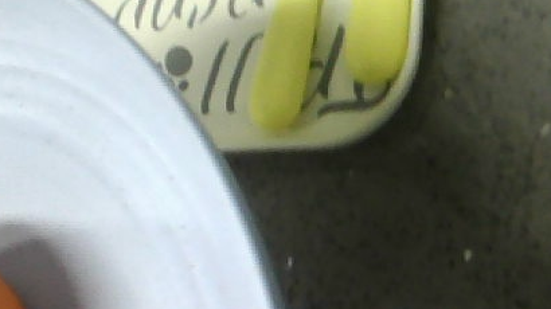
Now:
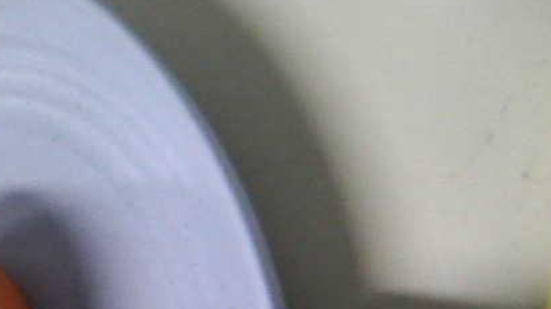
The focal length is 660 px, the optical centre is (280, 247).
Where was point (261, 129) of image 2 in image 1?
out of view
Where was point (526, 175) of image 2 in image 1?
out of view
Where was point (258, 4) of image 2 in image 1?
out of view
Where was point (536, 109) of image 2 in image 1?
out of view
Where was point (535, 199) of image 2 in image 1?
out of view
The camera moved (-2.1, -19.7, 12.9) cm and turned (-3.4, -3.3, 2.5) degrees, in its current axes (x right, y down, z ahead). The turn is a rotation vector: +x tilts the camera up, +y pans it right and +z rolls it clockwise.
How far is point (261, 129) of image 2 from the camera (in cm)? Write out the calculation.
Same point in image 1: out of view, so can't triangulate
Depth ≈ 15.1 cm
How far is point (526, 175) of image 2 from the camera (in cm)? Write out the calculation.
Same point in image 1: out of view, so can't triangulate
Depth ≈ 11.9 cm
